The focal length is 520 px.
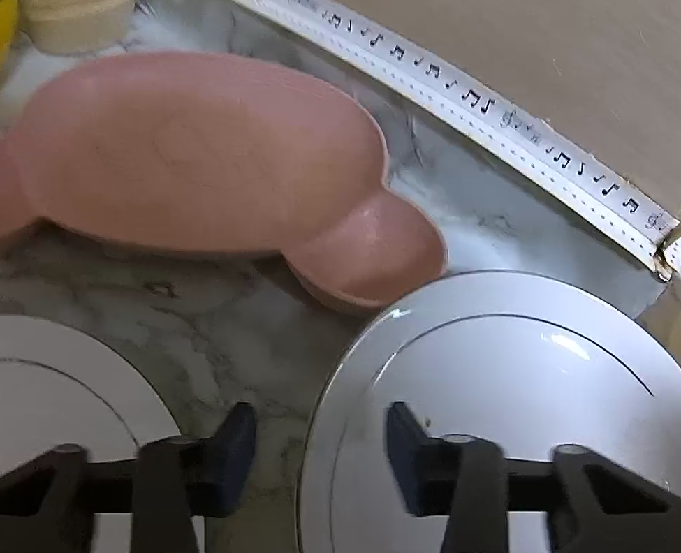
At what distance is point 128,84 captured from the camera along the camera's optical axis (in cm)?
27.6

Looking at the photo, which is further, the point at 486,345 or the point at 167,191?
the point at 167,191

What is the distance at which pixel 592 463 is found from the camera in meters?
0.086

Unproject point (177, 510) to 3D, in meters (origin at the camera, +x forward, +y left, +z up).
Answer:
(0.071, 0.025, -0.035)

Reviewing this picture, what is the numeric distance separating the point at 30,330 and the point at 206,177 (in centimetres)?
12.6

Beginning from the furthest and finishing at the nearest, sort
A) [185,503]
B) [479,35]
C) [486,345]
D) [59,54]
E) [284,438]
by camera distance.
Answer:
1. [59,54]
2. [479,35]
3. [486,345]
4. [284,438]
5. [185,503]

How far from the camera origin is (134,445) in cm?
16.9

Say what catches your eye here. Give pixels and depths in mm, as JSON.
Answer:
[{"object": "pink bear-shaped tray", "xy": [187, 160], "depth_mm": 271}]

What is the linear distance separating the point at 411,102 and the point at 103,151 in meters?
0.169

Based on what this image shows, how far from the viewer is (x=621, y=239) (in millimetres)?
231

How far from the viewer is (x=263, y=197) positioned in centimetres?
26.7

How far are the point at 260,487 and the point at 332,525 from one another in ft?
0.132

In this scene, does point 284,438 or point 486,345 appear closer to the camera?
point 284,438

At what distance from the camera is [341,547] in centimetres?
14.5

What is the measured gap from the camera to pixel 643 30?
0.184 m

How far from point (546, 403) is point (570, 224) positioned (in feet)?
0.302

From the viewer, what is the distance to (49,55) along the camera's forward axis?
1.044 ft

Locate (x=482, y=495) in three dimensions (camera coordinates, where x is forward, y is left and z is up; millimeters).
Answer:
(78, -23, -35)
